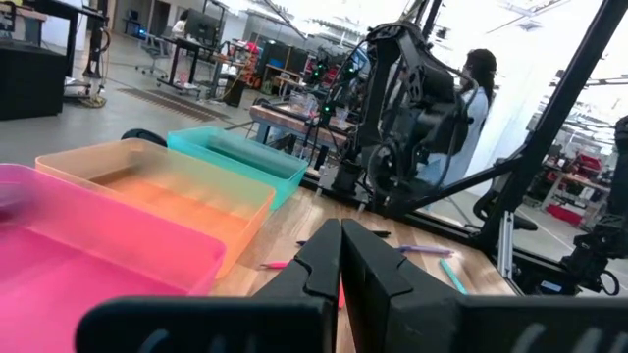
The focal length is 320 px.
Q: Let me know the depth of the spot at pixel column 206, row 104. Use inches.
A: Roughly 189.9 inches.
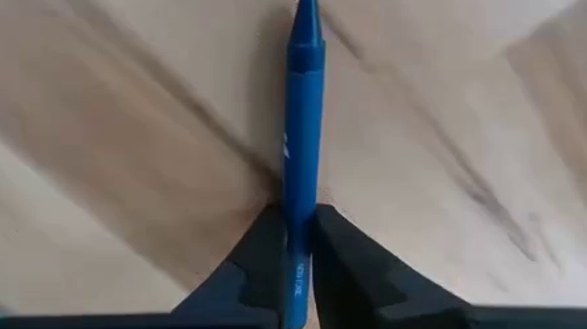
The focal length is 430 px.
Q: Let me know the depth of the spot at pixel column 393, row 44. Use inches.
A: Roughly 3.6 inches.
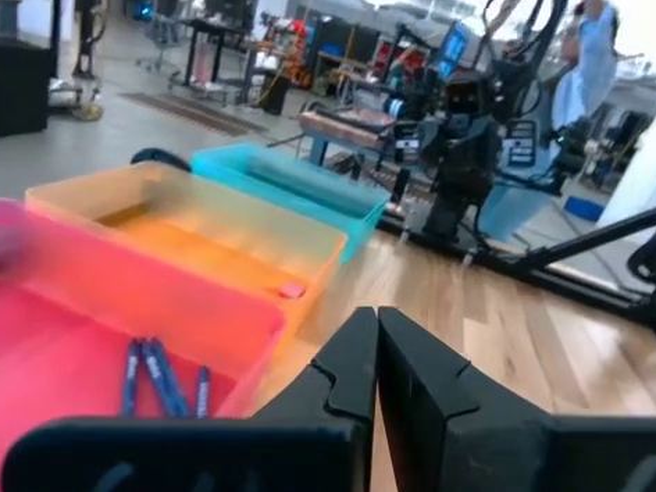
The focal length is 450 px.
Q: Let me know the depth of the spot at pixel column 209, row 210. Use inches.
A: Roughly 21.1 inches.
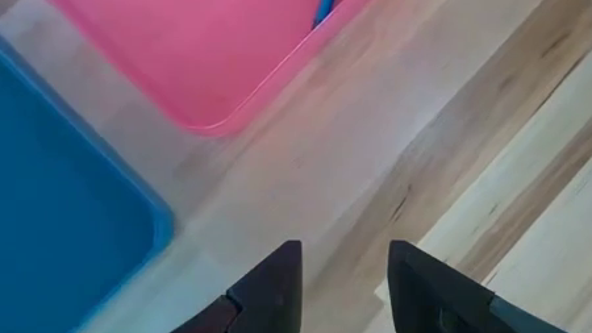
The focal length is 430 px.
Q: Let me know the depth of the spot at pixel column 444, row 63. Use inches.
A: Roughly 10.2 inches.
